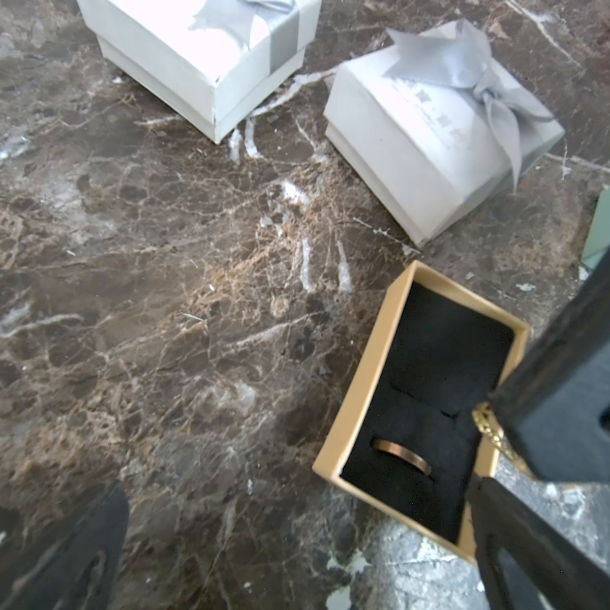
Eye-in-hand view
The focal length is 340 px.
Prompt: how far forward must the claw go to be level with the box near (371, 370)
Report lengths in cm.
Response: About 3.1 cm

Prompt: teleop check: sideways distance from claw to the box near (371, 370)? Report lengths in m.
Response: Right by 0.025 m

